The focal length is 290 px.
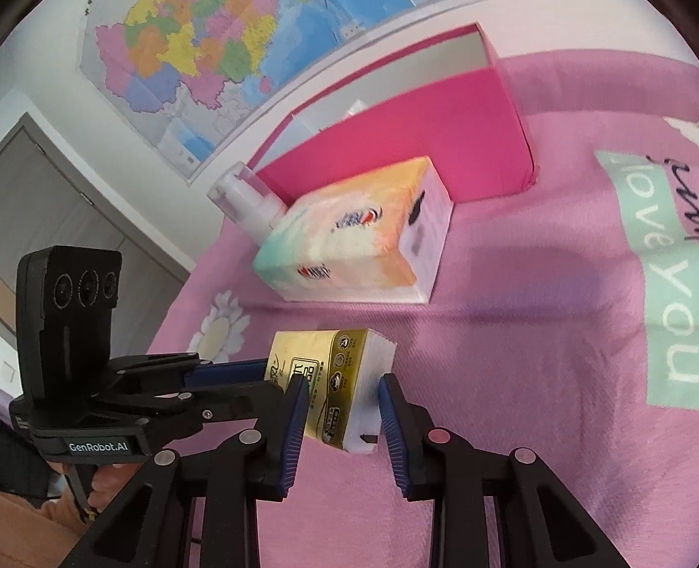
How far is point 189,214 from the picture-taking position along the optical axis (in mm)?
932

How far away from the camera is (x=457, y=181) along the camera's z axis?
183 millimetres

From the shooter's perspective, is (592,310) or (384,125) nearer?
(592,310)

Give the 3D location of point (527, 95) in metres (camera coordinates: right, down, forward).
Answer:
(0.185, -0.203, 0.213)

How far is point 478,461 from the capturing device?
0.192 ft

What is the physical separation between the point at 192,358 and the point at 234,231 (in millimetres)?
409

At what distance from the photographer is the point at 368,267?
149 mm

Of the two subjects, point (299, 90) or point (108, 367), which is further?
point (299, 90)

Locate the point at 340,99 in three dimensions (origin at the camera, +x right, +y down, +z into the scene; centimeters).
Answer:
(-1.1, -24.0, 31.8)

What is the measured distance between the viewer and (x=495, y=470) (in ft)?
0.19

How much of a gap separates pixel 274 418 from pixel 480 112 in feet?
0.58

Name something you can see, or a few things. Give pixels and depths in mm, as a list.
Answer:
- pack [338, 386]: 112 mm

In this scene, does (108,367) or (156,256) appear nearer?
(108,367)

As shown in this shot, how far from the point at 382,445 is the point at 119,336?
152.8cm

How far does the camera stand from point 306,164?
0.711 feet

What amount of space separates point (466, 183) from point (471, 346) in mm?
115

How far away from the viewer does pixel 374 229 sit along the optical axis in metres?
0.14

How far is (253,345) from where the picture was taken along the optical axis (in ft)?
0.80
